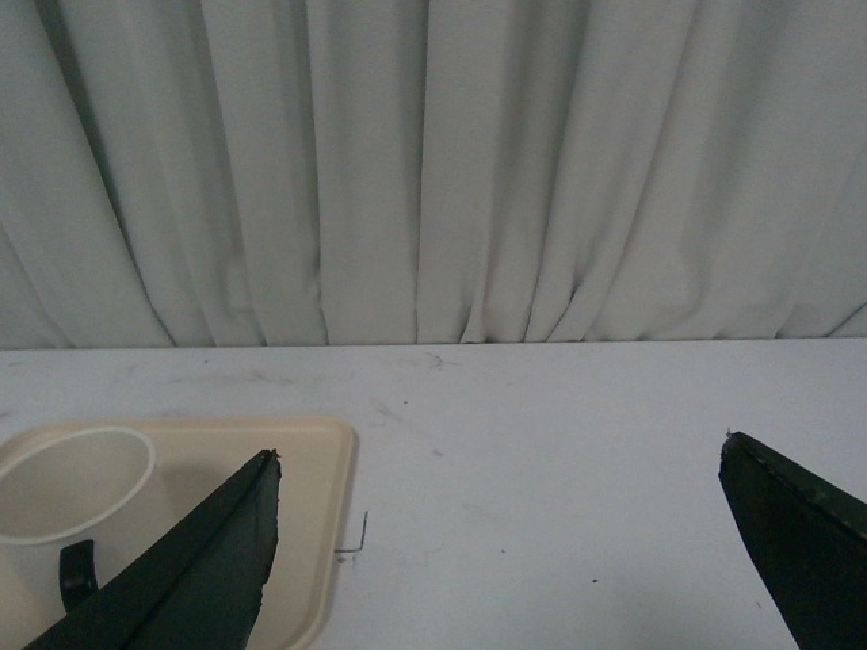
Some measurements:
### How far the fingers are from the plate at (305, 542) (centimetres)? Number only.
34.2

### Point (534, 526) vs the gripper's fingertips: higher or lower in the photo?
lower

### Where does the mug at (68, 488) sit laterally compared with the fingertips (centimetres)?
left: 26.1

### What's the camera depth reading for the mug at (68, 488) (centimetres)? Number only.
36.9

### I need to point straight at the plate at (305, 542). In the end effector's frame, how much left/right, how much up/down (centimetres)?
left: 10.4, down: 26.4

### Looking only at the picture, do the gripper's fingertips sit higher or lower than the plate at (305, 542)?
higher

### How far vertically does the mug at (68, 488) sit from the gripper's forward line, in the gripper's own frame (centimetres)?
down: 20.9

